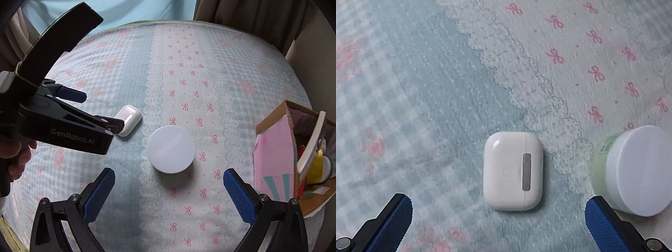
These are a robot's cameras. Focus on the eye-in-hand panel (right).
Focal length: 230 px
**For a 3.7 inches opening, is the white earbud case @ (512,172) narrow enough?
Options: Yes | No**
Yes

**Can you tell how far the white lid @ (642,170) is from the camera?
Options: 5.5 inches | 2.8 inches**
5.5 inches

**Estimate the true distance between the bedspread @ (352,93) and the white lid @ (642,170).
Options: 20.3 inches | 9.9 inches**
9.9 inches

